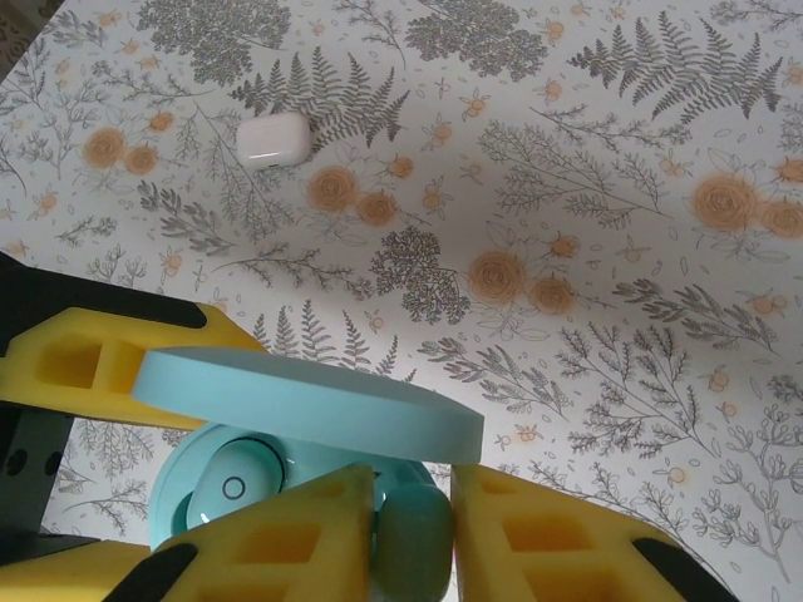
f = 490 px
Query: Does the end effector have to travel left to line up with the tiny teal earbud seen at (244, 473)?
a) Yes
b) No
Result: a)
